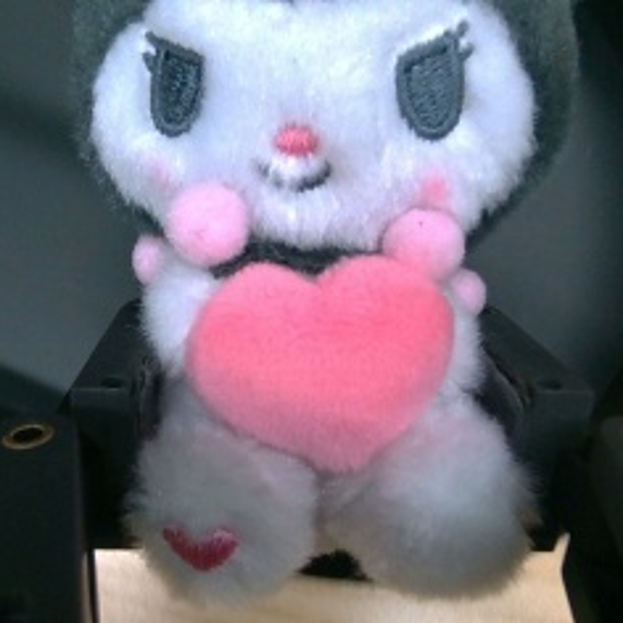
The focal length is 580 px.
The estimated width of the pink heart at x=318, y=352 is 2.4 cm.
